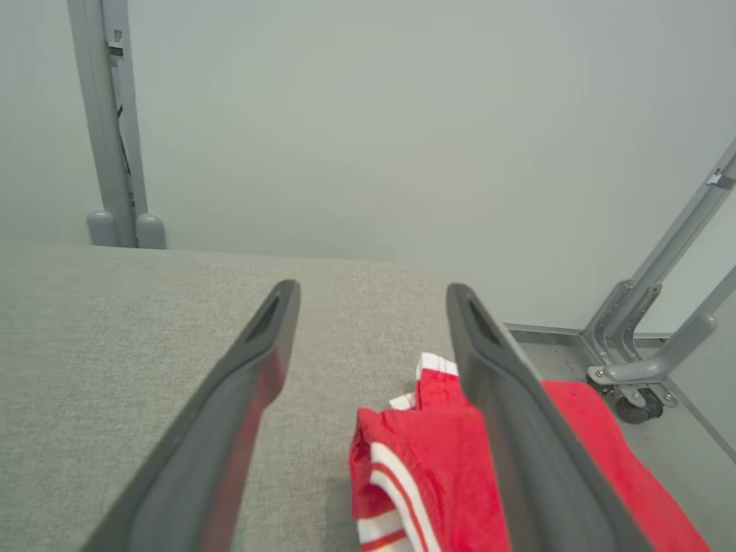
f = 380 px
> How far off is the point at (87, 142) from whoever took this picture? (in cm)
It's roughly 53.5 centimeters from the lens.
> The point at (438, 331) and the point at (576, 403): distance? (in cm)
My estimate is 13.4 centimeters.
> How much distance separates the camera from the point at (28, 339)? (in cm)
About 24.3 centimeters from the camera.
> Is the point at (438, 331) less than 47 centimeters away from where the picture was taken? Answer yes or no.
yes
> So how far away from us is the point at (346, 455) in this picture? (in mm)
Close to 228 millimeters.
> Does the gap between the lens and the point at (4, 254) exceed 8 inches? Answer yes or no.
yes
